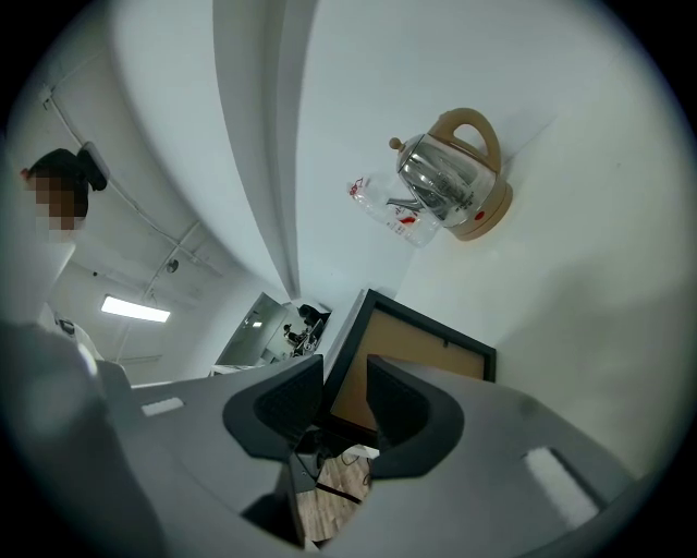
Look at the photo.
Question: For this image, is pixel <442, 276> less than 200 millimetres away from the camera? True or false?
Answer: false

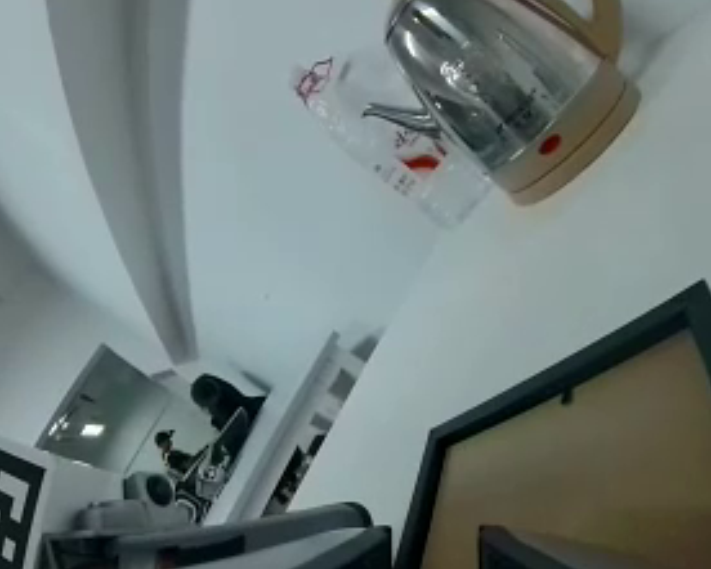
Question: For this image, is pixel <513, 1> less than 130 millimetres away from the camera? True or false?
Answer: false

